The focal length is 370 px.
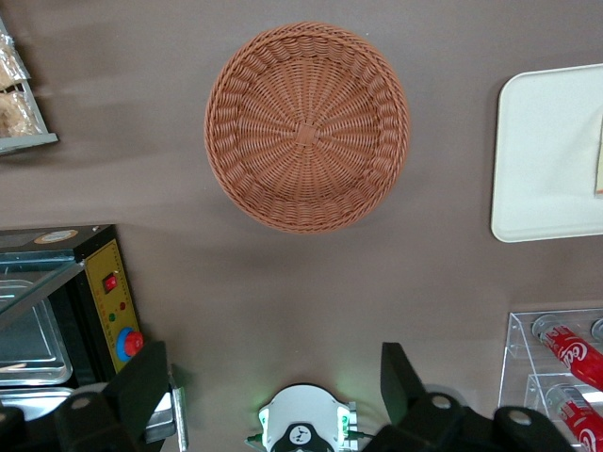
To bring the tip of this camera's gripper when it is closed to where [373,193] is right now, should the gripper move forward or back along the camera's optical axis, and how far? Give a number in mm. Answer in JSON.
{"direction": "forward", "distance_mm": 389}

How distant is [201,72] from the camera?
54.8 cm

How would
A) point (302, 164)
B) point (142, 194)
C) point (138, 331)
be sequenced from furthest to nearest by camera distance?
point (138, 331) > point (142, 194) > point (302, 164)

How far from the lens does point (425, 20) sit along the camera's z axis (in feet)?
1.688

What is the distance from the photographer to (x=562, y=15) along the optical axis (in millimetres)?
507

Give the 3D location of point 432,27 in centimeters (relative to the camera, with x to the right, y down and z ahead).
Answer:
(18.4, -29.0, 51.7)

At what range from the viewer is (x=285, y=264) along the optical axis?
64.9 centimetres

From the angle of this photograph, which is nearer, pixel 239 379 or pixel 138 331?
pixel 138 331

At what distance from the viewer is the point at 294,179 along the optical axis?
58.3 cm

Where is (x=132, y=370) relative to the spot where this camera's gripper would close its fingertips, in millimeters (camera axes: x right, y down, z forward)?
(-46, -5, -40)

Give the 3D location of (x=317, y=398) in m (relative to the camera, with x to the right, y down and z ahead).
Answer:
(0.027, 0.325, 0.705)

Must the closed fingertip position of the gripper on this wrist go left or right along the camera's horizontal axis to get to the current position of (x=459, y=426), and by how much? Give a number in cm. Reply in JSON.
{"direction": "right", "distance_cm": 5.3}

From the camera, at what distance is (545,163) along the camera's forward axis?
573 mm

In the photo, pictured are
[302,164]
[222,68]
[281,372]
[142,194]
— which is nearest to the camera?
[222,68]

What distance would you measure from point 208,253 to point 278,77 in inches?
12.47

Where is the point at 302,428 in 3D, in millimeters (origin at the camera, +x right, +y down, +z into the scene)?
(-2, 348, 639)

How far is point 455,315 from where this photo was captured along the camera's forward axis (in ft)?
2.206

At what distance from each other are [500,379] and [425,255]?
1.048 feet

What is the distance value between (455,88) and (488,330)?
44.1 cm

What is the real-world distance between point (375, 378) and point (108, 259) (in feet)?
1.777

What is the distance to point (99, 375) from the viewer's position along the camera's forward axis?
1.926 feet

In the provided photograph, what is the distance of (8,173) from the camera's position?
2.004 feet

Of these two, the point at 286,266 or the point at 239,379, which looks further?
the point at 239,379

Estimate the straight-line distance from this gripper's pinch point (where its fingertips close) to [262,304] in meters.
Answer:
0.525

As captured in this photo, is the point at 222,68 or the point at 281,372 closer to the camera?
the point at 222,68

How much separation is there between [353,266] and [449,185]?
0.686 ft

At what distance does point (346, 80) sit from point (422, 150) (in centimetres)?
16.1
